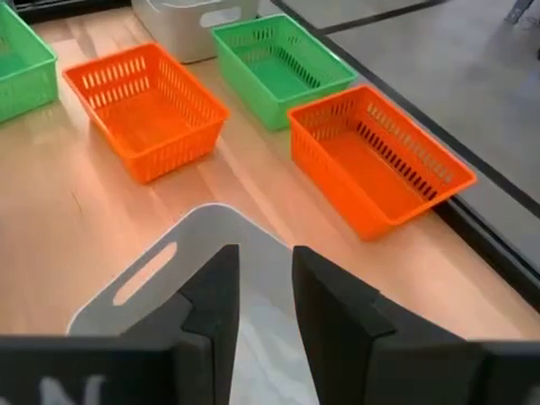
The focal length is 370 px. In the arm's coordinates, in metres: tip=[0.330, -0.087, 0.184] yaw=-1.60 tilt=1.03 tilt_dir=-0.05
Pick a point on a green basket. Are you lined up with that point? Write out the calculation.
Green basket: at (281, 69)
Where the gripper would land if it went straight down: (236, 398)
Gap right in the picture ~ 0.061 m
Gap up in the picture ~ 0.390 m
Picture right, in the arm's axes = (cos(yaw), sin(yaw)) = (cos(-1.60), sin(-1.60)) = (-0.029, -1.000)
Picture up, in the arm's axes = (-sin(yaw), cos(yaw)) = (1.000, -0.029)
Move = gap right * picture right + gap up * picture up = 0.061 * (-0.029, -1.000) + 0.390 * (1.000, -0.029) = (0.388, -0.072) m
New position = tip + move = (0.330, -0.087) + (0.388, -0.072) = (0.718, -0.159) m
Distance to move = sqrt(0.388**2 + (-0.072)**2) = 0.395 m
Lined up (within 0.02 m)? 0.395 >= 0.02, so no
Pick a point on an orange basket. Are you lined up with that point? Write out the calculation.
Orange basket: at (384, 172)
Where the gripper would land if it went straight down: (236, 398)
Gap right in the picture ~ 0.159 m
Gap up in the picture ~ 0.218 m
Picture right, in the arm's axes = (cos(yaw), sin(yaw)) = (cos(-1.60), sin(-1.60)) = (-0.029, -1.000)
Picture up, in the arm's axes = (-sin(yaw), cos(yaw)) = (1.000, -0.029)
Move = gap right * picture right + gap up * picture up = 0.159 * (-0.029, -1.000) + 0.218 * (1.000, -0.029) = (0.213, -0.165) m
New position = tip + move = (0.330, -0.087) + (0.213, -0.165) = (0.543, -0.252) m
Distance to move = sqrt(0.213**2 + (-0.165)**2) = 0.269 m
Lined up (within 0.02 m)? 0.269 >= 0.02, so no
